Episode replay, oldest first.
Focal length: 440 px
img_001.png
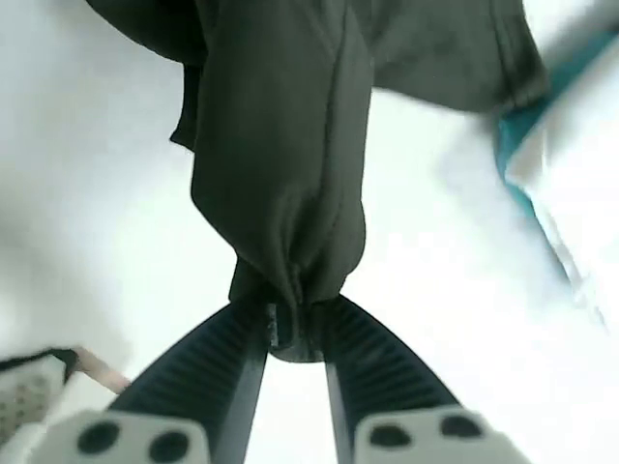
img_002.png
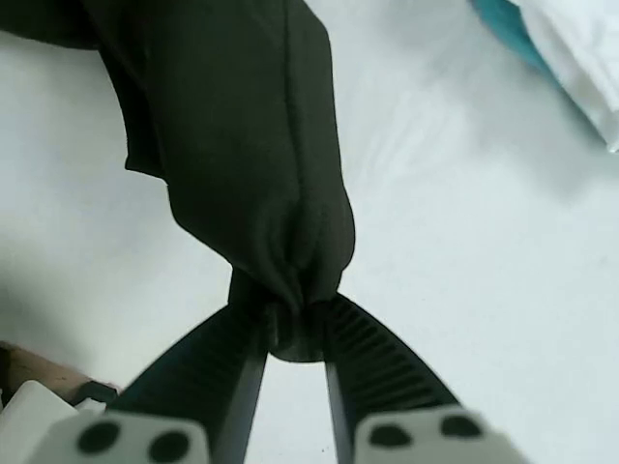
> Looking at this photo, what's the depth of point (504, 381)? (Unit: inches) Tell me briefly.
Somewhere near 10.3 inches.
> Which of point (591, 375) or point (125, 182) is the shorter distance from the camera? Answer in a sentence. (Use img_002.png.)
It's point (125, 182).
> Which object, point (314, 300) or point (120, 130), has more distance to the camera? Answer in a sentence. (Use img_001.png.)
I'd go with point (120, 130).
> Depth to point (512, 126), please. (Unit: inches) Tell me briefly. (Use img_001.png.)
Maybe 9.1 inches.
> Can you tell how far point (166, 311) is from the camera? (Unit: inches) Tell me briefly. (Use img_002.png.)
Maybe 8.5 inches.
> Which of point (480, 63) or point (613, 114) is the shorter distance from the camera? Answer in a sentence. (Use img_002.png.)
Point (613, 114) is the nearer one.
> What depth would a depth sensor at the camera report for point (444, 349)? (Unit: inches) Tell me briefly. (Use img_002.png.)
About 9.8 inches from the camera.
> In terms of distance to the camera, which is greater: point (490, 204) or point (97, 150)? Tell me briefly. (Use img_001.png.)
Farther: point (490, 204)
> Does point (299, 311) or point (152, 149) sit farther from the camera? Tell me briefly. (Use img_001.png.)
Looks like point (152, 149).
